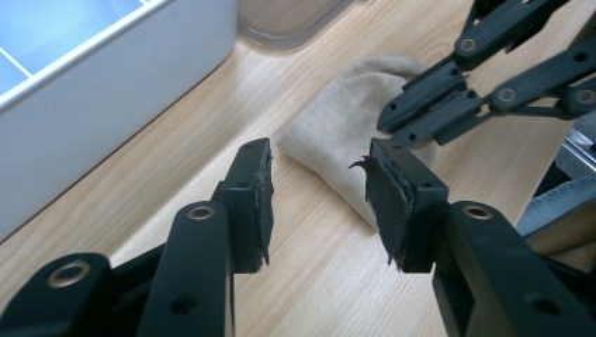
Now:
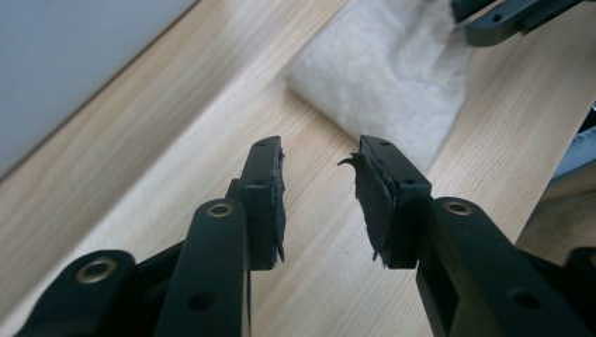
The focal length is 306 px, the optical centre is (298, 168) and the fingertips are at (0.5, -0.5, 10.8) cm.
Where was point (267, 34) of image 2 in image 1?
[269, 98]
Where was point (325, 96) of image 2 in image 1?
[312, 152]
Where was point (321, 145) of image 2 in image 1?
[308, 194]
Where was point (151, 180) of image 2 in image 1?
[162, 216]
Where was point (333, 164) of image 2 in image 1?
[319, 210]
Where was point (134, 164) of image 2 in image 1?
[149, 203]
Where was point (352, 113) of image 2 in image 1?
[335, 164]
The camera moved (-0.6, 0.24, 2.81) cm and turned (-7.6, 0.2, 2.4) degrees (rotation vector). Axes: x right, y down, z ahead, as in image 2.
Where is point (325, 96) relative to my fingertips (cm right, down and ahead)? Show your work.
In image 1: (312, 152)
Lens distortion: small
Without the rotation = (312, 152) rotated by (7.6, -0.2, -2.4) degrees = (310, 110)
Disparity in x = 310 − 325 = -15 px
Pixels from centre = 310 − 298 = 12 px
Depth = (focal length × move right − pixels from centre × move ahead) / disparity = (306 × (-0.6) − 12 × 2.81) / (-15) = (-183.6 − 33.72) / (-15) = -217.32 / (-15) = 14.5 cm
Right of the camera = (x − centre x) × depth / focal length = (325 − 298) × 14.5 / 306 = 1.3 cm
Down from the camera = (y − centre y) × depth / focal length = (96 − 168) × 14.5 / 306 = -3.4 cm
From the fingertips = (right, down, depth) − fingertips = (1.3, -3.4, 14.5) − (0.5, -0.5, 10.8) = (0.8, -2.9, 3.7) cm
Between the fingers? no
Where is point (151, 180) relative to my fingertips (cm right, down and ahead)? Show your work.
In image 1: (162, 216)
Lens distortion: small
Without the rotation = (162, 216) rotated by (7.6, -0.2, -2.4) degrees = (164, 181)
Disparity in x = 164 − 151 = 13 px
Pixels from centre = 164 − 298 = -134 px
Depth = (focal length × move right − pixels from centre × move ahead) / disparity = (306 × (-0.6) − (-134) × 2.81) / 13 = (-183.6 − (-376.54)) / 13 = 192.94 / 13 = 14.8 cm
Right of the camera = (x − centre x) × depth / focal length = (151 − 298) × 14.8 / 306 = -7.1 cm
Down from the camera = (y − centre y) × depth / focal length = (180 − 168) × 14.8 / 306 = 0.6 cm
From the fingertips = (right, down, depth) − fingertips = (-7.1, 0.6, 14.8) − (0.5, -0.5, 10.8) = (-7.6, 1.1, 4.0) cm
Between the fingers? no
